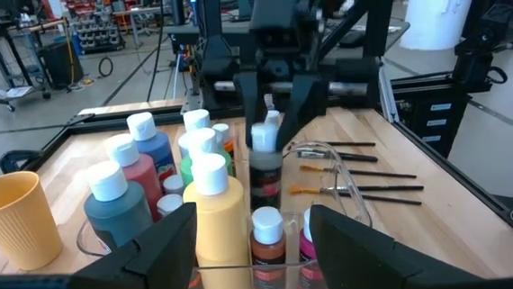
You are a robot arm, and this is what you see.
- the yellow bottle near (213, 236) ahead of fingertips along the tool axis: 10.2 cm
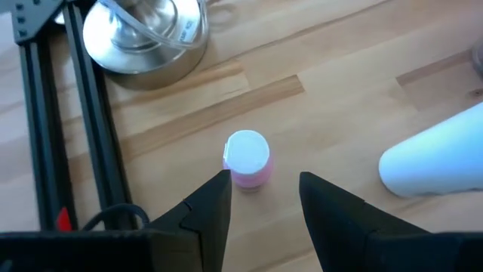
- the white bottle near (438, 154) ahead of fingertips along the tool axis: 4.6 cm
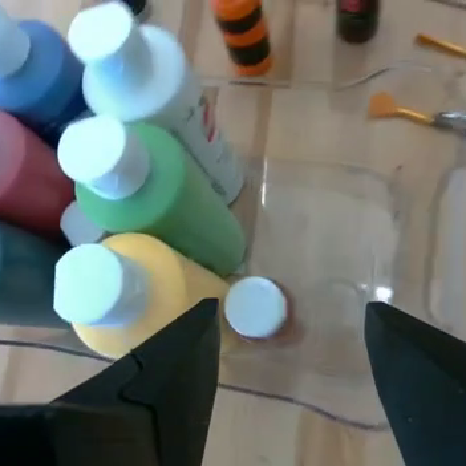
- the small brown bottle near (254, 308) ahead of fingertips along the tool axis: 7.6 cm
